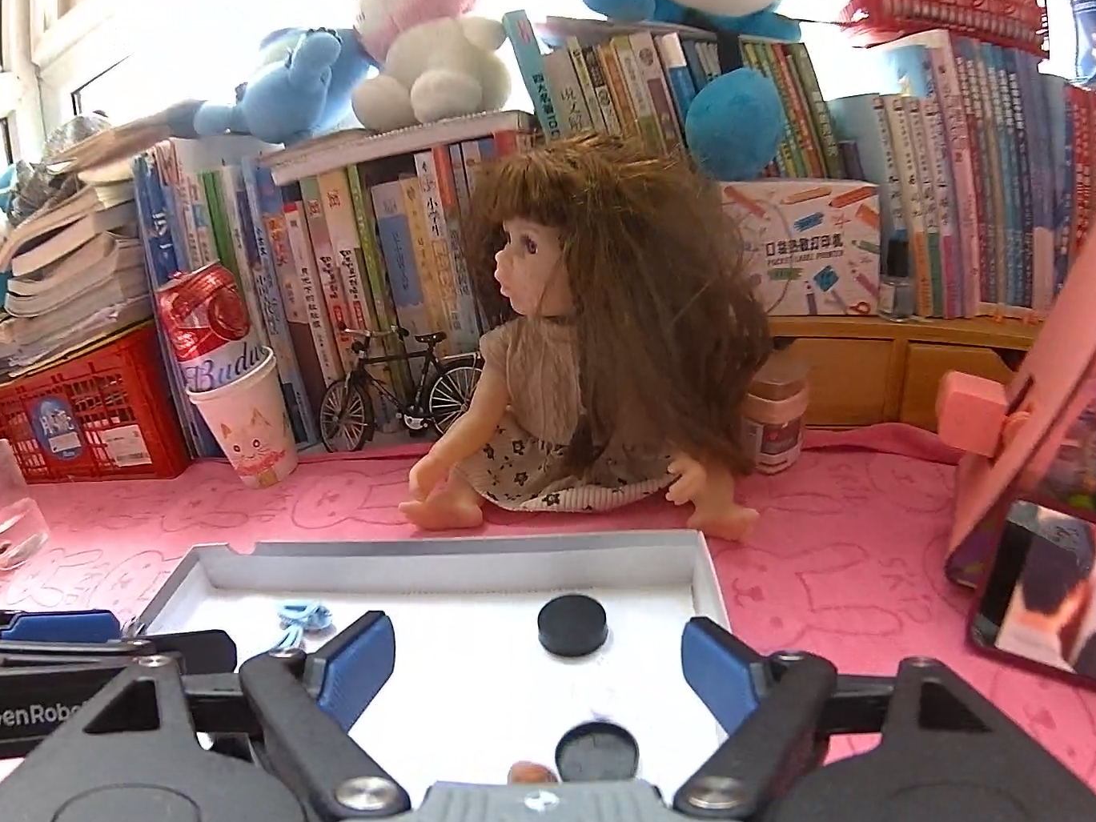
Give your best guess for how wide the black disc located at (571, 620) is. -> Somewhere near 32 mm.
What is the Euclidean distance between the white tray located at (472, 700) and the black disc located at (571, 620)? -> Estimated: 60 mm.
